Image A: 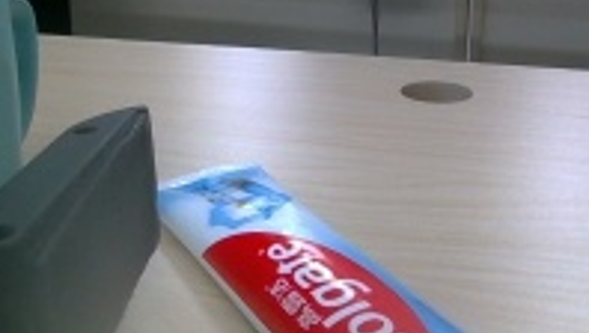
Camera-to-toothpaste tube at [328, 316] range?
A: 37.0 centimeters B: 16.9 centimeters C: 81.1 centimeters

B

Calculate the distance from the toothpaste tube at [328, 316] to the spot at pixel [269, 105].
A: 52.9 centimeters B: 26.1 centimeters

B

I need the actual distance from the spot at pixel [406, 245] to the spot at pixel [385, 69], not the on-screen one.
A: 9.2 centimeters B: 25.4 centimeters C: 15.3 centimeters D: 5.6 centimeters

B

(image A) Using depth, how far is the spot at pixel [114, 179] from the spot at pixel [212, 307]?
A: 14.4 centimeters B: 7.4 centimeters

A

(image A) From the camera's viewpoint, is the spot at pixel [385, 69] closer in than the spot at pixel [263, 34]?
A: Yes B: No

A

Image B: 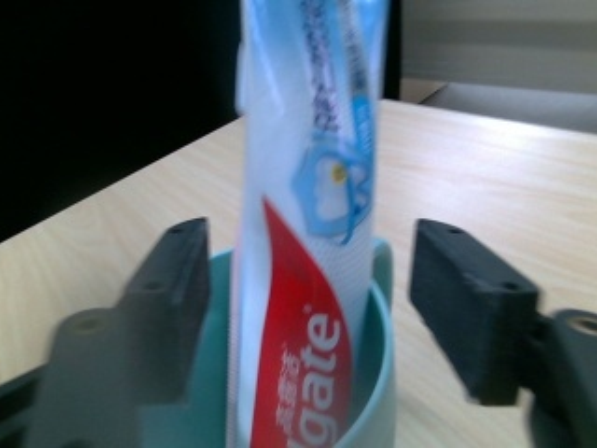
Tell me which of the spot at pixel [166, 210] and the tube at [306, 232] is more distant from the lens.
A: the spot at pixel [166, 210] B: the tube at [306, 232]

A

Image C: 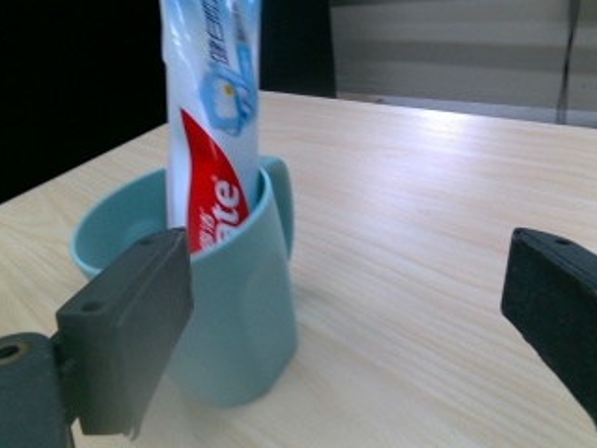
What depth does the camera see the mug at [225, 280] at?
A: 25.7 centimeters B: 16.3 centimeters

B

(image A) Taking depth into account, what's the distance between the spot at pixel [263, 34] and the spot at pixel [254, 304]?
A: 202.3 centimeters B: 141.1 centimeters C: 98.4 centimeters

B

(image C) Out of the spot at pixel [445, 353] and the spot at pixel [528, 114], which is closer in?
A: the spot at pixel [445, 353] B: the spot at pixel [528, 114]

A

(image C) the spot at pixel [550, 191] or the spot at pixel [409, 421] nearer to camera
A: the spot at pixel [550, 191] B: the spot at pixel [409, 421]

B

